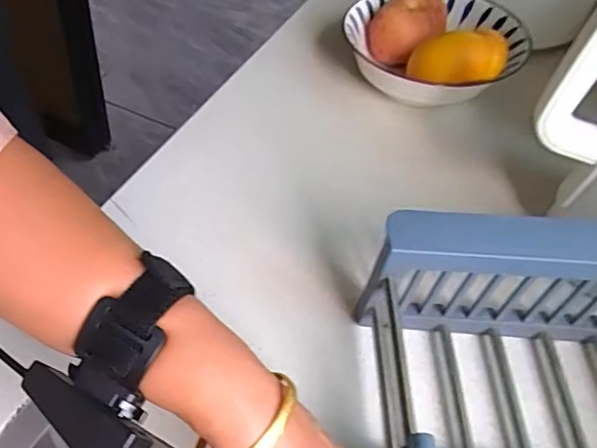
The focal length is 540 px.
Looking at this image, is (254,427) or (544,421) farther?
(544,421)

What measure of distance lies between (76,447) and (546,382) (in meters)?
0.341

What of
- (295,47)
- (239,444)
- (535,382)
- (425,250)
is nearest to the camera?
(239,444)

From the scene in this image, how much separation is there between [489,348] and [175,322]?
0.943ft

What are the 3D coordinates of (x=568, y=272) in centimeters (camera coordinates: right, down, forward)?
(16.5, 3.5, 38.8)

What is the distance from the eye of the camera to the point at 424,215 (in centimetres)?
39.4

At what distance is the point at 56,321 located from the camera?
231 millimetres

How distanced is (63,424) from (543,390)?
0.339 metres

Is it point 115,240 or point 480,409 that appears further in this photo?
point 480,409

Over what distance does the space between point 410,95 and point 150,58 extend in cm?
178.1

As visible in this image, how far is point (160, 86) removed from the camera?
185.8 centimetres

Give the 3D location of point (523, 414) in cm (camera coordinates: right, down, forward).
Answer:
(15.2, 13.5, 40.3)

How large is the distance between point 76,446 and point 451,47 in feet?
1.634

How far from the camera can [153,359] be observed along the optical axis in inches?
8.94

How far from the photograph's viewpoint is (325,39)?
689 millimetres

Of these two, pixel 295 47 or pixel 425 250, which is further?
pixel 295 47

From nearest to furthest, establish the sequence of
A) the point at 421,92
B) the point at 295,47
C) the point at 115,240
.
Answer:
the point at 115,240 → the point at 421,92 → the point at 295,47

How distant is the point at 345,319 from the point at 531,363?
13.7 centimetres

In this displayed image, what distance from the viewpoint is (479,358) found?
431 millimetres

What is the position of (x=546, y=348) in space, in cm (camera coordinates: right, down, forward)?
(17.9, 9.7, 44.4)

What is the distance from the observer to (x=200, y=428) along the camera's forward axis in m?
0.228

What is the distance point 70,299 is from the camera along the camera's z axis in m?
0.228

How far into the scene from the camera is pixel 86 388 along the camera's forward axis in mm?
241
